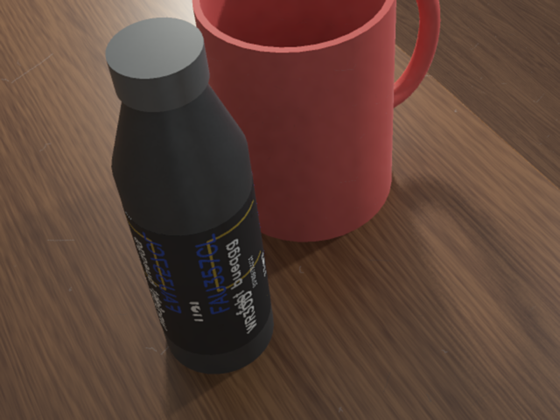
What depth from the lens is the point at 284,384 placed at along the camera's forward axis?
13.69 inches

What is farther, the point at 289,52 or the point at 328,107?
the point at 328,107

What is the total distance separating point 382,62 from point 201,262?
4.44 inches

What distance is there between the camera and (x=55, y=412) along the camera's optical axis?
1.140 ft

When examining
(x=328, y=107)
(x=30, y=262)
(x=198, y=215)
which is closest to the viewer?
(x=198, y=215)

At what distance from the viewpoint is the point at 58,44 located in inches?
20.33

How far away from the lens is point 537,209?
0.40 m

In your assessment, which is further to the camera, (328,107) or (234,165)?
(328,107)

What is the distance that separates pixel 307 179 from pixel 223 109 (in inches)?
3.71

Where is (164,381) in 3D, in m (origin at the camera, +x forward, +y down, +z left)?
(0.353, 0.071, 0.048)

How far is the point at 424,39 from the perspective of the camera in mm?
404

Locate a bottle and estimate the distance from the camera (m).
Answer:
(189, 198), 0.275 m

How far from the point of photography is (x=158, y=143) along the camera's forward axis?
0.27m

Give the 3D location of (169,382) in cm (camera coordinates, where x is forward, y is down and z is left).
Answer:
(35.3, 7.2, 4.6)

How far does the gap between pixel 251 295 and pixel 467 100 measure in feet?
3.98

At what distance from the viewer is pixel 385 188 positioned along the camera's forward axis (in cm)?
40.3

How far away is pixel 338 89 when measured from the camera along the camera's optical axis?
0.33m

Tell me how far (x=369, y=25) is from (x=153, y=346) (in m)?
0.16
